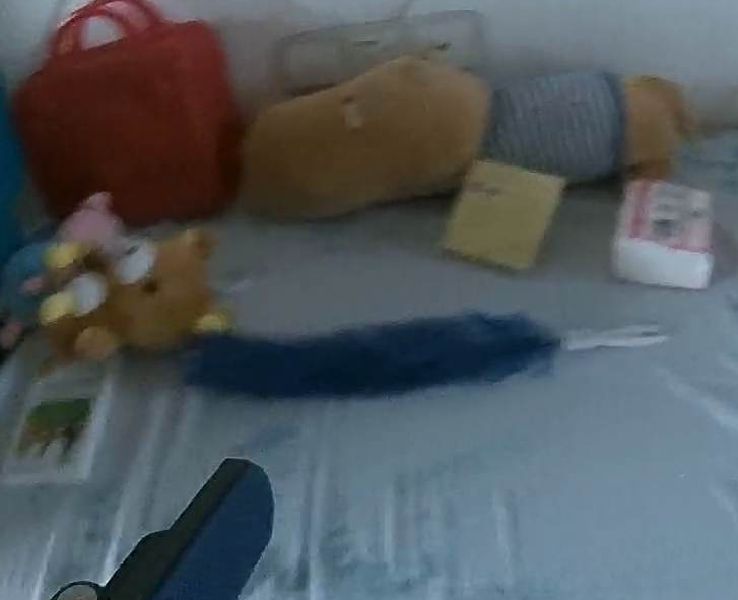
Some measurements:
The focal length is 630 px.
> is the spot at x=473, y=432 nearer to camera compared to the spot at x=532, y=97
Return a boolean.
True
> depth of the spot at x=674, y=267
505 millimetres
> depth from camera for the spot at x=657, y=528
359 millimetres
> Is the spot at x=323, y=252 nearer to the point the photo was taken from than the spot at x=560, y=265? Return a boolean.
False
